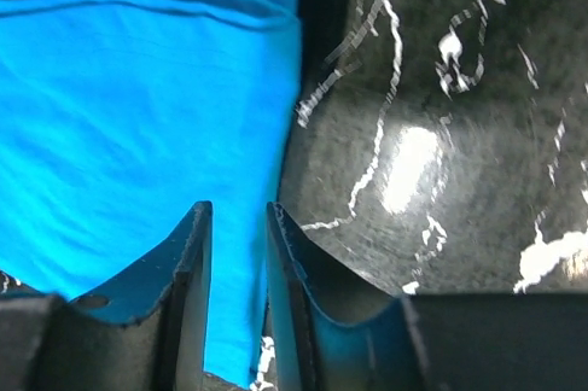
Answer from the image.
If the gripper were to line up with the blue cloth at pixel x=91, y=11, would it shift left or right? Answer: I'm going with left.
Forward distance along the approach axis, fingertips to the blue cloth at pixel x=91, y=11? Answer: I'd say 70 millimeters.
